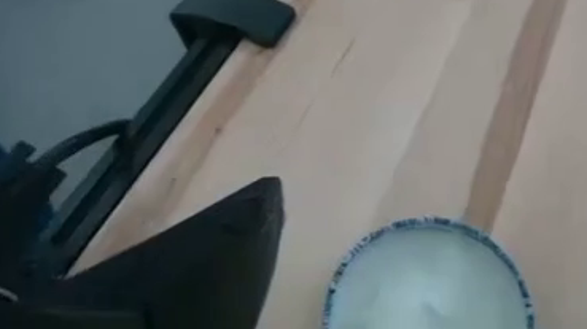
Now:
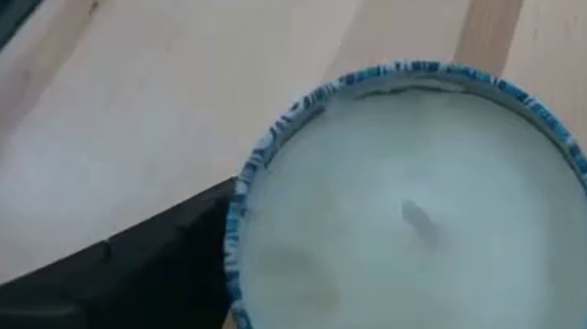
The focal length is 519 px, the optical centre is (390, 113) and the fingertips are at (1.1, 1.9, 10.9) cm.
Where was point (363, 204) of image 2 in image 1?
[400, 300]
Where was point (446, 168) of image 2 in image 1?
[450, 283]
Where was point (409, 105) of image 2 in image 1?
[431, 238]
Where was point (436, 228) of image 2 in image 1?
[442, 318]
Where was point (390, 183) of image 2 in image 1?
[416, 288]
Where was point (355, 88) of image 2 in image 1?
[400, 229]
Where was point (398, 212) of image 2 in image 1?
[420, 307]
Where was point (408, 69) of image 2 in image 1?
[431, 222]
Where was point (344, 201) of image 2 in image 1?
[389, 297]
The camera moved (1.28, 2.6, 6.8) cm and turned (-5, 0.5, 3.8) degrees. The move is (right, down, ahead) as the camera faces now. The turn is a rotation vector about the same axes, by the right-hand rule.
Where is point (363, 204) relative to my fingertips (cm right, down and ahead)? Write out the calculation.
In image 1: (400, 300)
Lens distortion: small
Corrected for the turn = (400, 300) rotated by (5, -0.5, -3.8) degrees = (406, 249)
Parallax in y = 249 − 204 = 45 px
Pixels from centre = 249 − 113 = 136 px
Depth = (focal length × move down − pixels from centre × move ahead) / parallax = (519 × 2.6 − 136 × 6.8) / 45 = (1349.4 − 924.8) / 45 = 424.6 / 45 = 9.4 cm
Right of the camera = (x − centre x) × depth / focal length = (363 − 390) × 9.4 / 519 = -0.5 cm
Down from the camera = (y − centre y) × depth / focal length = (204 − 113) × 9.4 / 519 = 1.6 cm
From the fingertips = (right, down, depth) − fingertips = (-0.5, 1.6, 9.4) − (1.1, 1.9, 10.9) = (-1.6, -0.3, -1.5) cm
Between the fingers? yes
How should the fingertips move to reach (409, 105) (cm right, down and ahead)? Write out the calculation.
In image 1: (431, 238)
Lens distortion: small
Corrected for the turn = (431, 238) rotated by (5, -0.5, -3.8) degrees = (432, 188)
Parallax in y = 188 − 105 = 83 px
Pixels from centre = 188 − 113 = 75 px
Depth = (focal length × move down − pixels from centre × move ahead) / parallax = (519 × 2.6 − 75 × 6.8) / 83 = (1349.4 − 510) / 83 = 839.4 / 83 = 10.1 cm
Right of the camera = (x − centre x) × depth / focal length = (409 − 390) × 10.1 / 519 = 0.4 cm
Down from the camera = (y − centre y) × depth / focal length = (105 − 113) × 10.1 / 519 = -0.2 cm
From the fingertips = (right, down, depth) − fingertips = (0.4, -0.2, 10.1) − (1.1, 1.9, 10.9) = (-0.7, -2.1, -0.8) cm
Between the fingers? no
